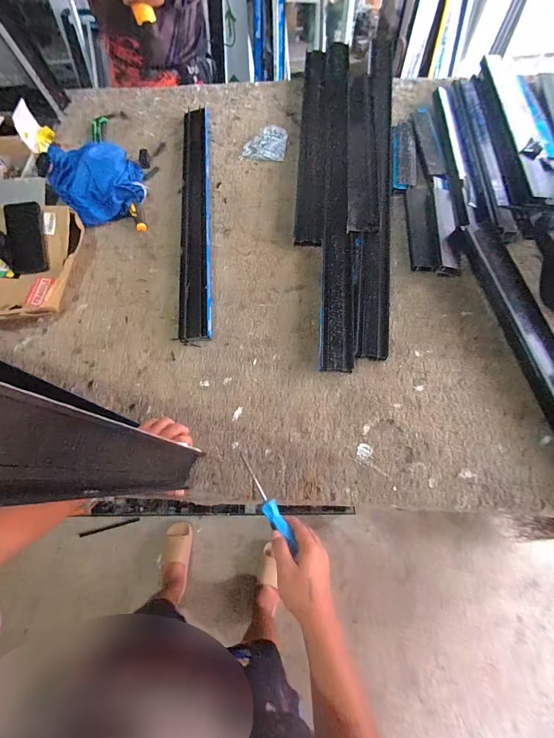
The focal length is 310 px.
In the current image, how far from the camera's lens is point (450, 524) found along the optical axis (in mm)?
1213

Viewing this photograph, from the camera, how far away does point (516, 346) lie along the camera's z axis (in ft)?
2.012

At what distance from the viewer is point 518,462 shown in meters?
0.556

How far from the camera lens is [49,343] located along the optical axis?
0.687m

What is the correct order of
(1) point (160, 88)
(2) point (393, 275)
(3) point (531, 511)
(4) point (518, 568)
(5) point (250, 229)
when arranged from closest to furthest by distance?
1. (3) point (531, 511)
2. (2) point (393, 275)
3. (5) point (250, 229)
4. (1) point (160, 88)
5. (4) point (518, 568)

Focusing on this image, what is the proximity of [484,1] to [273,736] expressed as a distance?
3.083 metres

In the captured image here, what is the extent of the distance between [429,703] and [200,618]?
83.8 cm

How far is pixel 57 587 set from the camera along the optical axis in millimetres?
1170

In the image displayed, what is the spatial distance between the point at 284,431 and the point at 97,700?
47.8 cm

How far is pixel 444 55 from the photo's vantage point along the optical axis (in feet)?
6.067

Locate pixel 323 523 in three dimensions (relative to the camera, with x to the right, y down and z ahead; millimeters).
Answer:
(183, 617, 1245)

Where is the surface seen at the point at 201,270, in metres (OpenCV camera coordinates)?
(-0.170, -0.224, 0.708)

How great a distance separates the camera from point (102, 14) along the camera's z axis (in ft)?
3.079

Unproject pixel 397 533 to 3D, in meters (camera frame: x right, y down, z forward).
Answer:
(0.471, 0.642, 1.221)

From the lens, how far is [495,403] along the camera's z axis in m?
0.591

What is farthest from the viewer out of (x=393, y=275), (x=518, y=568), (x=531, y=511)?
(x=518, y=568)

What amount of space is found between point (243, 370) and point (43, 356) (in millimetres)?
435

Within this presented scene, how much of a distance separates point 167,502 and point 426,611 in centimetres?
106.1

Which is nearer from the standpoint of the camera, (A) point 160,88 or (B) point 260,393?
(B) point 260,393

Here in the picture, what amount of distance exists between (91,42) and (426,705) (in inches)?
139.31

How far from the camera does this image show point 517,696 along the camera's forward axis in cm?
109.6

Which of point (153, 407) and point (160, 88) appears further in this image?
point (160, 88)
